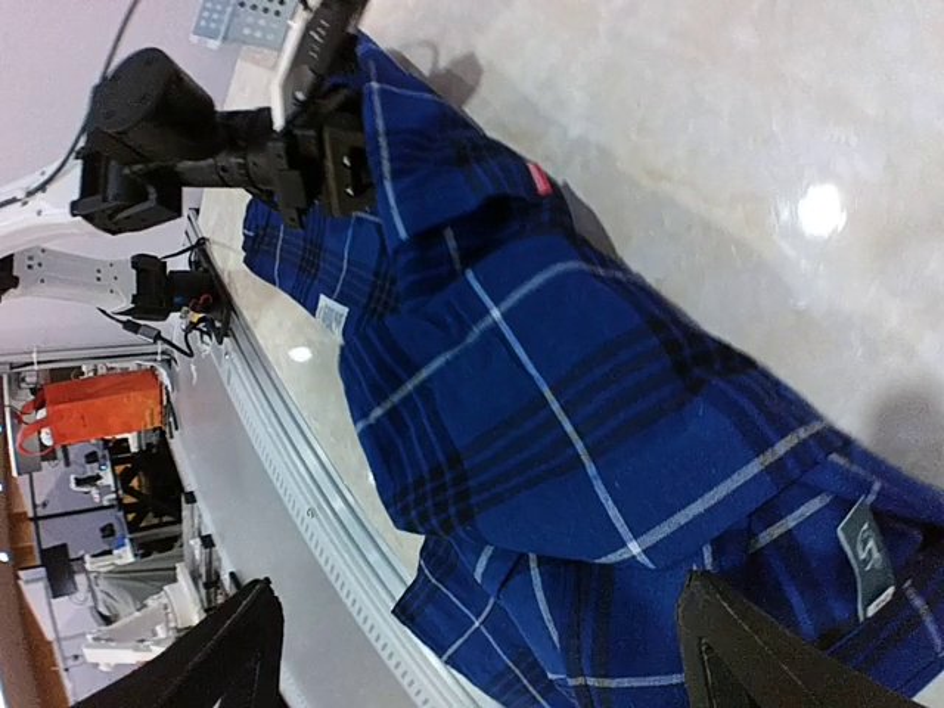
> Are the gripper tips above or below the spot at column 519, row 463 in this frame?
below
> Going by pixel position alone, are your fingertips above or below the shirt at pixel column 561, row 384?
below
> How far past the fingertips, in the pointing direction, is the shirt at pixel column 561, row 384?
about 9.0 cm
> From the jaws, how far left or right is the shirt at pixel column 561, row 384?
right 2.9 cm
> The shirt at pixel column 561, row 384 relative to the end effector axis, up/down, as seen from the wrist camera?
up 0.4 cm
